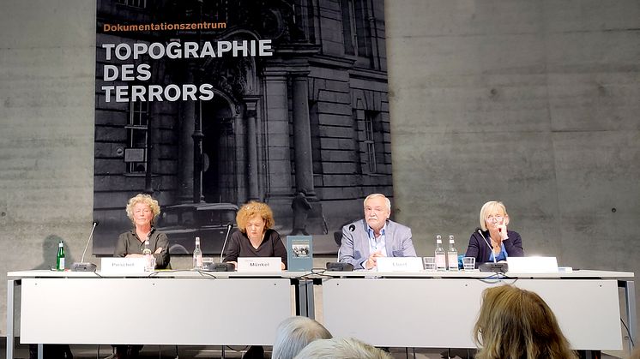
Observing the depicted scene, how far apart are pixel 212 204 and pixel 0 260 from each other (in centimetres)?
191

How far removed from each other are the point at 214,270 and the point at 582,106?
345cm

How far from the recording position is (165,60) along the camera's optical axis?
444 cm

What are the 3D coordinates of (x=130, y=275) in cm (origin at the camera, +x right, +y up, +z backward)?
(-102, -52, -272)

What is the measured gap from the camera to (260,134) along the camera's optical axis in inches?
169

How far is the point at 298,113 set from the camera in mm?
4316

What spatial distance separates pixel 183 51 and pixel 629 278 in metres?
3.73

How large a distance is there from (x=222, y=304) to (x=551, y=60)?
3532 millimetres

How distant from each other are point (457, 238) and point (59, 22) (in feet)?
13.3

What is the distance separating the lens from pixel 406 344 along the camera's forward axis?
2.53m

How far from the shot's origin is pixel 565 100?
172 inches

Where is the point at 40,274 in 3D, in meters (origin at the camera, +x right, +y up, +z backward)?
(-1.54, -0.52, -2.78)

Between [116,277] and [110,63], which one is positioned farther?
[110,63]

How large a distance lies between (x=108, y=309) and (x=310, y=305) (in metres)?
1.08

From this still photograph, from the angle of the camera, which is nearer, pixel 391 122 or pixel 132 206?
pixel 132 206

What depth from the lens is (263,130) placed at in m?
4.29

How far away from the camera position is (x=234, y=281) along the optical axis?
2.66m

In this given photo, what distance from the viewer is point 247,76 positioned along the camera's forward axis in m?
4.36

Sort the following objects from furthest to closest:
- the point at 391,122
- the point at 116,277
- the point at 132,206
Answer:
the point at 391,122
the point at 132,206
the point at 116,277

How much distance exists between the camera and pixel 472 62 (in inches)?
175

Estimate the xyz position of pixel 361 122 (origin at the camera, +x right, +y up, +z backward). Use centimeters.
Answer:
(36, 50, -435)

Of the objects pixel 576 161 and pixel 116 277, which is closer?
pixel 116 277

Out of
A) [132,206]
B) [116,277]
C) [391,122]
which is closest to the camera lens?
[116,277]
